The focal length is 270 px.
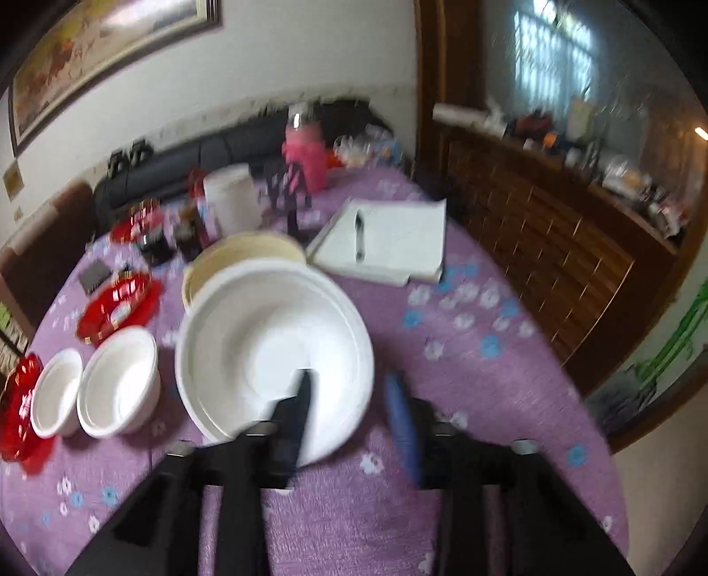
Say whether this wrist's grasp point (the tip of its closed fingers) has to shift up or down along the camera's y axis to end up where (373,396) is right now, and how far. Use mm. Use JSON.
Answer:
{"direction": "down", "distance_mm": 46}

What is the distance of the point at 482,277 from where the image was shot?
1.071ft

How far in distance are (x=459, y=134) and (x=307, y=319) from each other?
47.63 inches

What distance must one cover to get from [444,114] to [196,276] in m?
1.24

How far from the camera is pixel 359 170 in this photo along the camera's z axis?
0.62 meters

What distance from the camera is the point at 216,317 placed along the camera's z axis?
202mm

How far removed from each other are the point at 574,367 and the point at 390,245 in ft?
2.53

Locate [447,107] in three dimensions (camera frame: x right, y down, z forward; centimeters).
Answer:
(45.2, -91.3, 95.3)

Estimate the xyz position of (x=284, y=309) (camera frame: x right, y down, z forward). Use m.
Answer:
(-0.054, 0.003, 0.223)

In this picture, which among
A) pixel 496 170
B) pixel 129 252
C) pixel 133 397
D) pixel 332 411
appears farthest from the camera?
pixel 496 170

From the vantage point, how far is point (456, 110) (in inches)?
35.84

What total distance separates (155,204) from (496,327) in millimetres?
796

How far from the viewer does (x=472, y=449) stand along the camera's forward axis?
68 millimetres

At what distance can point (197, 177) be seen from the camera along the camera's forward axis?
82.3 centimetres

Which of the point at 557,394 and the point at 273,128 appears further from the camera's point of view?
the point at 273,128

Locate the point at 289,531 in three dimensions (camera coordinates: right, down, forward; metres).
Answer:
(-0.047, 0.175, 0.152)

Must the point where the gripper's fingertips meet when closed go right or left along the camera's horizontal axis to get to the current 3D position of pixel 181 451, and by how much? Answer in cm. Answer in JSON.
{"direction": "left", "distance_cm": 5.3}

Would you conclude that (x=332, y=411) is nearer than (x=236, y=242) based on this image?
Yes

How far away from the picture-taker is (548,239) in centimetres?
67.5

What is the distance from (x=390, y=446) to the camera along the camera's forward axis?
20.2 centimetres

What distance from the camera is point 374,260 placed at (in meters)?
0.35

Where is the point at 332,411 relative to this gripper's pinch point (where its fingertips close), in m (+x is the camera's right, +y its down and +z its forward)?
(-0.014, 0.043, 0.064)

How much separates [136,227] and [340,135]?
114.5cm

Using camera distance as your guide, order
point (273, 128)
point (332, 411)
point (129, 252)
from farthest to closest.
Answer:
point (273, 128), point (129, 252), point (332, 411)

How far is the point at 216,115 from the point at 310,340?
1661 millimetres

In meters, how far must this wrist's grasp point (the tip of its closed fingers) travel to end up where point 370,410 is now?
0.11

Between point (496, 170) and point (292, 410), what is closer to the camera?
point (292, 410)
